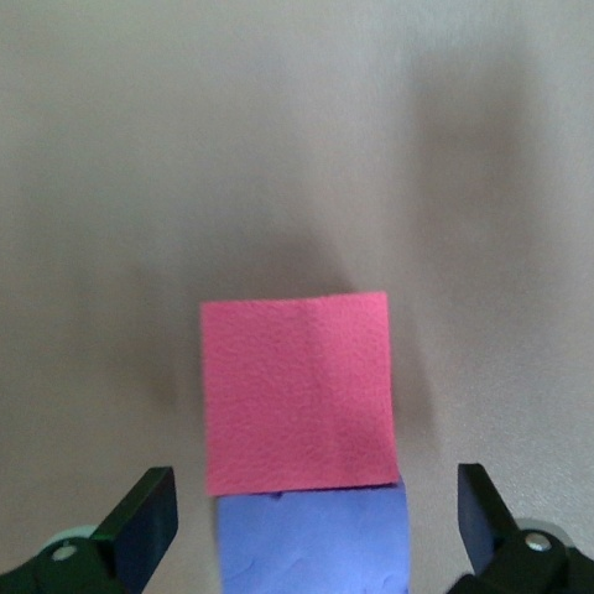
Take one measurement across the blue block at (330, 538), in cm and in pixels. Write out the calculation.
True span ≈ 5.6 cm
Edge pixels: (218, 538), (408, 538)
Span in pixels = 408 − 218 = 190 px
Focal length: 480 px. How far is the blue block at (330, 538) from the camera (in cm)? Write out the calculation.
Distance = focal length × true span / span in pixels = 480 × 5.6 / 190 = 14.1 cm
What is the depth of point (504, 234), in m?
0.21
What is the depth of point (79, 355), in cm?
21.5
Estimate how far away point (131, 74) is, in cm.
22.8
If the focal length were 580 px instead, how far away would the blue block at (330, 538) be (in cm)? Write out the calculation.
Distance = focal length × true span / span in pixels = 580 × 5.6 / 190 = 17.1 cm
